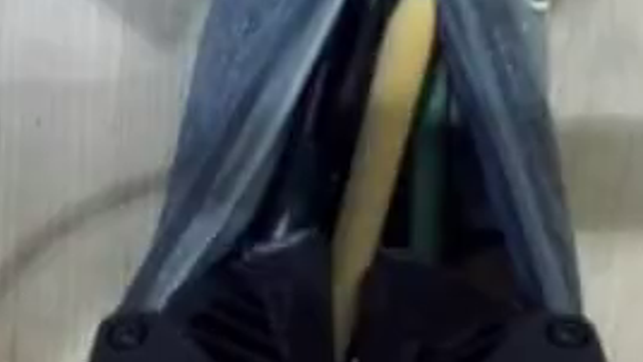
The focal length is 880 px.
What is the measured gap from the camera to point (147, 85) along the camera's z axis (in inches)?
11.01

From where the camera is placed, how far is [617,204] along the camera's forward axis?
0.877ft

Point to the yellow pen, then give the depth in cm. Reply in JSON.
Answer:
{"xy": [382, 147], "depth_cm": 18.6}

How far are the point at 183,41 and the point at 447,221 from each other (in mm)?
124

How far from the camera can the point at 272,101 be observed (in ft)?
0.63

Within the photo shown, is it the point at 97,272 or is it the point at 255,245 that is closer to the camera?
the point at 255,245

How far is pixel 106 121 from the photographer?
28.2 cm

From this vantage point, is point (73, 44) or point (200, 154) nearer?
point (200, 154)

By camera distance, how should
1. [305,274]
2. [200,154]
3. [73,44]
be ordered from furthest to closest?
[73,44] > [200,154] > [305,274]

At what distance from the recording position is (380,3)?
0.20 meters

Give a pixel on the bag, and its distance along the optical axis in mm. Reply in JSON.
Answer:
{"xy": [260, 73], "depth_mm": 195}

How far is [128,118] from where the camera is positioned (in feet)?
0.92

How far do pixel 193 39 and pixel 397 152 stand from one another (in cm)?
11.3

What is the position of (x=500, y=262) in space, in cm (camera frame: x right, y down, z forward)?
(3.8, 1.7, 18.6)

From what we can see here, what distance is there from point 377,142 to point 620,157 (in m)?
0.11

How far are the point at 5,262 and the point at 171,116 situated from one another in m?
0.07

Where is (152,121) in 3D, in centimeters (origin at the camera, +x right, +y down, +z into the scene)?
(-5.4, -1.9, 28.0)

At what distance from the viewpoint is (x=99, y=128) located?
28.3cm

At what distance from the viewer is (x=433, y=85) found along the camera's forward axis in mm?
188
